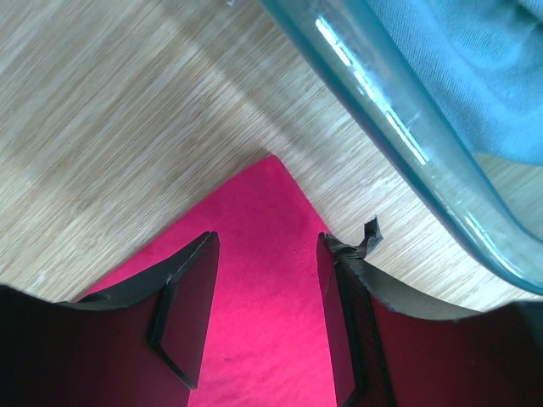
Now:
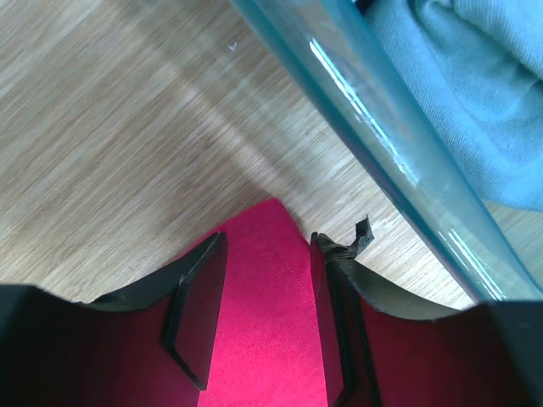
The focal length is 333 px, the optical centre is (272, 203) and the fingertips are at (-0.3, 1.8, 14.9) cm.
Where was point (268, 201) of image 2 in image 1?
[270, 158]
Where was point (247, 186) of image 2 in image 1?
[249, 143]
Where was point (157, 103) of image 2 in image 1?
[160, 60]
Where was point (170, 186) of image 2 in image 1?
[174, 143]
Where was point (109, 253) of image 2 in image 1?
[121, 208]
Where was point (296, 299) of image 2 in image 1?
[299, 257]
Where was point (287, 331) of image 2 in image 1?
[290, 287]
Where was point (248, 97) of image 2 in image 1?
[247, 54]
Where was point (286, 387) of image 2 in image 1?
[290, 341]
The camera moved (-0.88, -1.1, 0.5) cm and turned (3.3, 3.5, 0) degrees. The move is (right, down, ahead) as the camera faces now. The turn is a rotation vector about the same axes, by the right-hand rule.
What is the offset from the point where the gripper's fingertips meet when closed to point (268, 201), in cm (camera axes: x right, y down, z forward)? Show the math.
In image 1: (270, 158)
Lens distortion: small
With the camera's turn undone = (270, 158) rotated by (-3.3, -3.5, 0) degrees = (250, 177)
Parallax in y = 177 - 201 = -24 px
Pixels from centre = 177 - 203 = -26 px
Depth = (focal length * move down - pixels from centre * move ahead) / parallax = (333 * (-1.1) - (-26) * 0.5) / (-24) = (-366.3 - (-13)) / (-24) = -353.3 / (-24) = 14.7 cm
Right of the camera = (x - centre x) * depth / focal length = (268 - 272) * 14.7 / 333 = -0.2 cm
Down from the camera = (y - centre y) * depth / focal length = (201 - 203) * 14.7 / 333 = -0.1 cm
From the fingertips = (right, down, depth) - fingertips = (-0.2, -0.1, 14.7) - (-0.3, 1.8, 14.9) = (0.1, -1.9, -0.2) cm
Is that point where the fingertips would close? maybe
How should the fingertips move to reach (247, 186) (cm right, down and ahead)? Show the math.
In image 1: (249, 143)
Lens distortion: small
With the camera's turn undone = (249, 143) rotated by (-3.3, -3.5, 0) degrees = (229, 162)
Parallax in y = 162 - 186 = -24 px
Pixels from centre = 162 - 203 = -41 px
Depth = (focal length * move down - pixels from centre * move ahead) / parallax = (333 * (-1.1) - (-41) * 0.5) / (-24) = (-366.3 - (-20.5)) / (-24) = -345.8 / (-24) = 14.4 cm
Right of the camera = (x - centre x) * depth / focal length = (247 - 272) * 14.4 / 333 = -1.1 cm
Down from the camera = (y - centre y) * depth / focal length = (186 - 203) * 14.4 / 333 = -0.7 cm
From the fingertips = (right, down, depth) - fingertips = (-1.1, -0.7, 14.4) - (-0.3, 1.8, 14.9) = (-0.8, -2.5, -0.5) cm
Is that point where the fingertips would close? no
